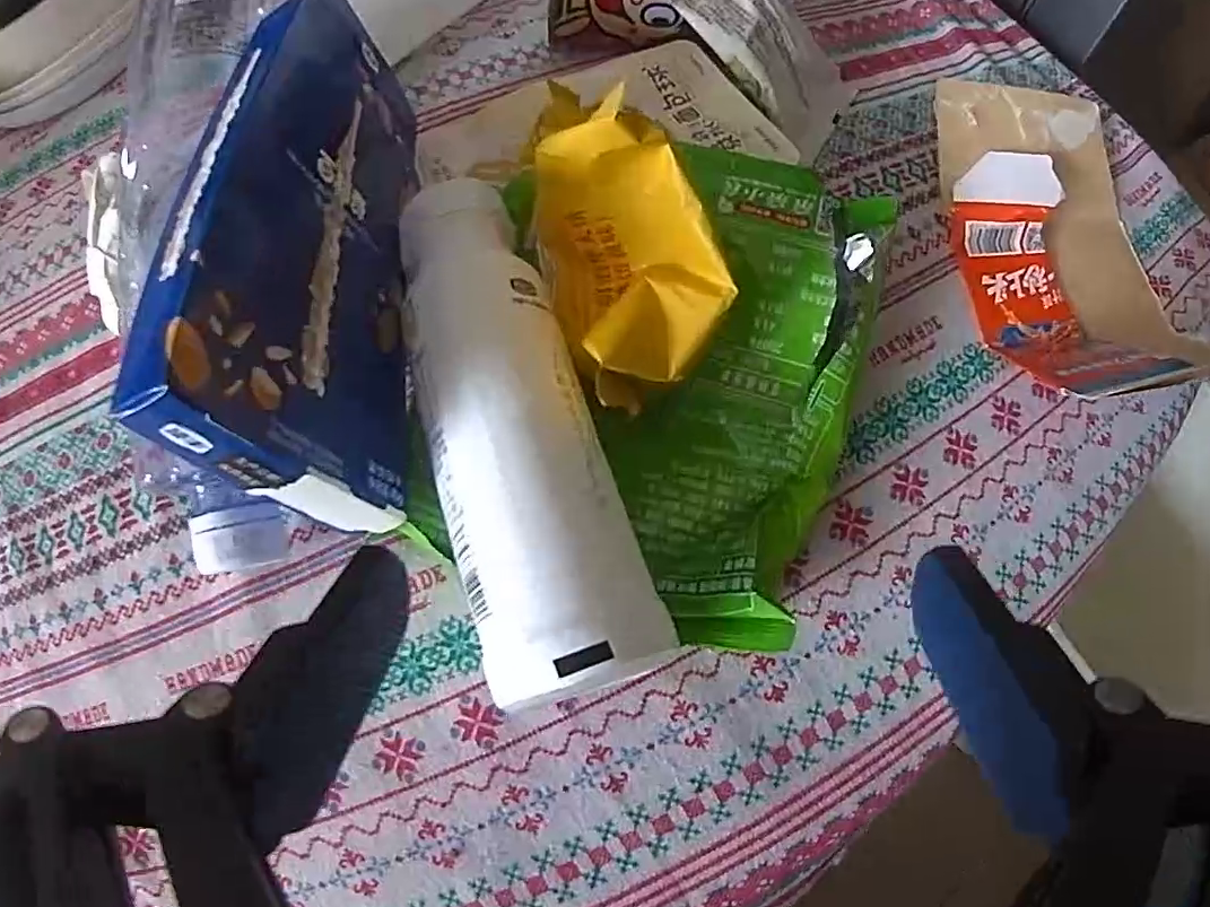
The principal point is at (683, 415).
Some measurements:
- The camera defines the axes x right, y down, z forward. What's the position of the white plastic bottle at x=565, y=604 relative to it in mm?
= (-22, 55, 156)
